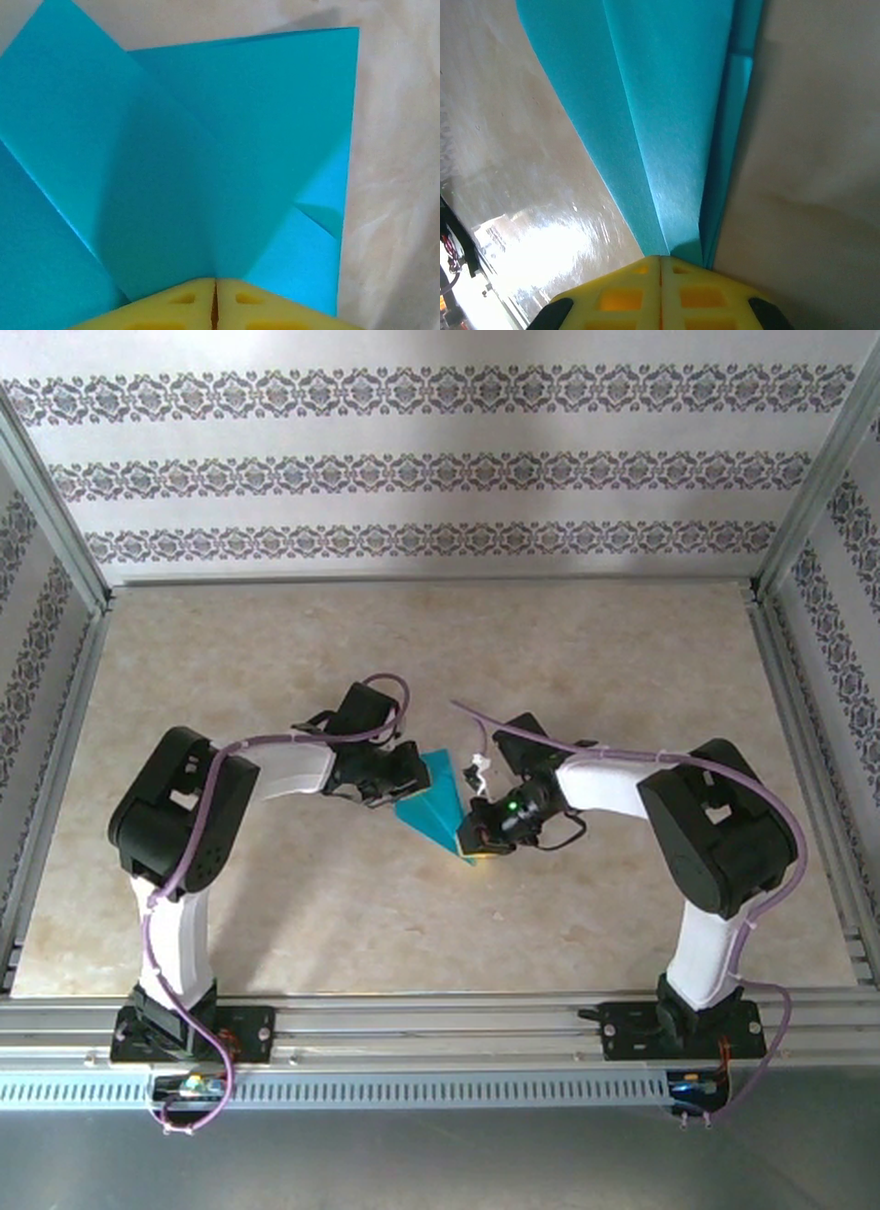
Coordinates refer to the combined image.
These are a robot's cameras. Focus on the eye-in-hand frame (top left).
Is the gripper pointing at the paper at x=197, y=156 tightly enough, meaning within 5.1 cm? Yes.
